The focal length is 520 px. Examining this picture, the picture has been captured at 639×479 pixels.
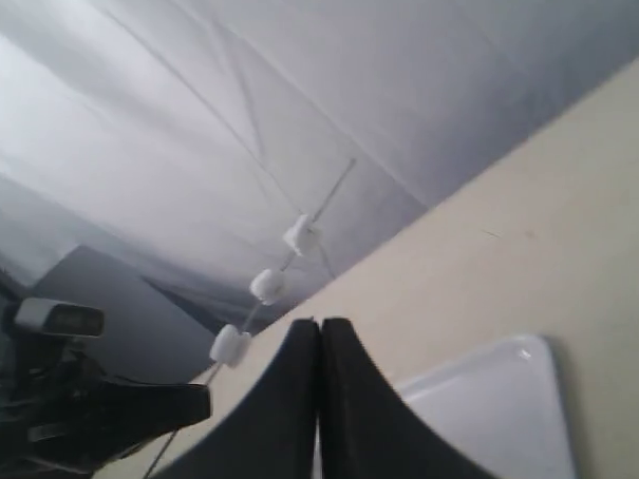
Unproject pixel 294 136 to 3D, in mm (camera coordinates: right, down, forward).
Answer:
(-41, -168, 840)

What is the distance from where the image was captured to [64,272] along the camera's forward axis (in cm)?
122.2

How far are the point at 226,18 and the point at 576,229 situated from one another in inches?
21.99

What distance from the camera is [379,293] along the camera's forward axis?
2.204 ft

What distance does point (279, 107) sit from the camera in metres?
0.82

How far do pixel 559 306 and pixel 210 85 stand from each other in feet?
2.01

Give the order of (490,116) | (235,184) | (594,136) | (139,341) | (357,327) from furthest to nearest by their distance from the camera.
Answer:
(139,341)
(235,184)
(490,116)
(357,327)
(594,136)

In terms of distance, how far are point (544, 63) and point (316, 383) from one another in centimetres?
72.6

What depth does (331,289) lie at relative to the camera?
2.622 feet

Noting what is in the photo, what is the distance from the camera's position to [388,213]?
0.89 metres

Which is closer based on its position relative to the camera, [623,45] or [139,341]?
[623,45]

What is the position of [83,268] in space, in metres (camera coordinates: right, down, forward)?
(-0.535, 0.065, 1.199)

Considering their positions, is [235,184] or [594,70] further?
[235,184]

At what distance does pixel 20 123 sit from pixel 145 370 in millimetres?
857

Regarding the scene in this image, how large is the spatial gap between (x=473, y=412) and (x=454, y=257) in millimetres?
214

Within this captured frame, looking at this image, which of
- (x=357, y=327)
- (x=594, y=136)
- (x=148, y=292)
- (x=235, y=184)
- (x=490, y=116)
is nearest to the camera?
(x=594, y=136)

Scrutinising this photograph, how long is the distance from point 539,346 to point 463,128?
1.469 feet

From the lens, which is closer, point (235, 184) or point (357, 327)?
point (357, 327)

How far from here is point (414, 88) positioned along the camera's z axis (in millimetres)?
755

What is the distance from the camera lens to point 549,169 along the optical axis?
0.57m

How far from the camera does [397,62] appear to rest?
2.424 feet

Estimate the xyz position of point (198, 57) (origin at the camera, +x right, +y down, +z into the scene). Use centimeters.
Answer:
(-18.7, -28.1, 79.5)

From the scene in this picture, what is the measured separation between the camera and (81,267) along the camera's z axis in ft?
3.94
